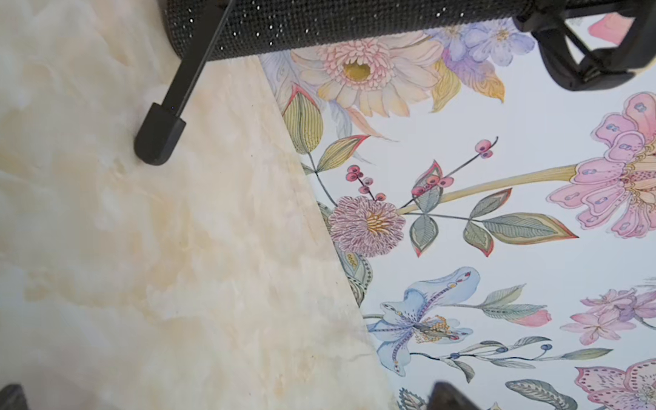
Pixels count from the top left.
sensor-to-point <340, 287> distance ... 0.43 m.
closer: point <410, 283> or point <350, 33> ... Point <350, 33>.
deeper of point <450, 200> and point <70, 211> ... Point <450, 200>.
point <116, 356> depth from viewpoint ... 0.12 m.
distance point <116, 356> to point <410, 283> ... 0.45 m.
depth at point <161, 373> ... 0.15 m.
